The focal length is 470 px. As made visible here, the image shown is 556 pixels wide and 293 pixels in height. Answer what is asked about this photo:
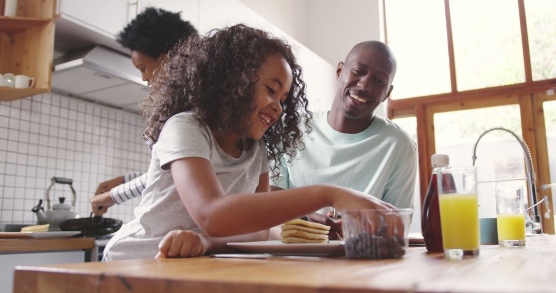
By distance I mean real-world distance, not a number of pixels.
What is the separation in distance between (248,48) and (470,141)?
10.5 ft

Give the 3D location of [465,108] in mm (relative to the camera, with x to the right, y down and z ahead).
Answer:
(1581, -320, 3979)

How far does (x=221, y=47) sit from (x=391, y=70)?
2.75 feet

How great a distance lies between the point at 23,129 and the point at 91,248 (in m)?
0.74

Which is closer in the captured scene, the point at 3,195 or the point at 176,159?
the point at 176,159

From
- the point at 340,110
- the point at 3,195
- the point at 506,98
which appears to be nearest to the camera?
the point at 340,110

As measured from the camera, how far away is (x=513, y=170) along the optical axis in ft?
12.1

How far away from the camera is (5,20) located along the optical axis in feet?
7.04

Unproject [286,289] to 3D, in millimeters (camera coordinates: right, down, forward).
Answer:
(7, 118, 389)

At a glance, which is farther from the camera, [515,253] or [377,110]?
[377,110]

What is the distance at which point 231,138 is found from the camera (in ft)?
3.86

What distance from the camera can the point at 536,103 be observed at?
372 cm

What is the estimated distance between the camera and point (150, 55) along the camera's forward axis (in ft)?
6.72

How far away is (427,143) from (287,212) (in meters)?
3.47

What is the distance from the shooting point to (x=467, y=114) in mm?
3979

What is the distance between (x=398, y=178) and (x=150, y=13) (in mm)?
1400

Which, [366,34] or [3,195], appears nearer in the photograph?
[3,195]

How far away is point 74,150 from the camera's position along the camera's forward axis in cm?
259

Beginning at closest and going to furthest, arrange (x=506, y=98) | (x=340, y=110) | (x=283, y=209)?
1. (x=283, y=209)
2. (x=340, y=110)
3. (x=506, y=98)

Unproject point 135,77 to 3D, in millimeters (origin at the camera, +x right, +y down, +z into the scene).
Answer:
(-714, -343, 2354)

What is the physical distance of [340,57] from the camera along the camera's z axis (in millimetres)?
4434

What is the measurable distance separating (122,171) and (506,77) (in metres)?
3.08

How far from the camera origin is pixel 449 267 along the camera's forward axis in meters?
0.55
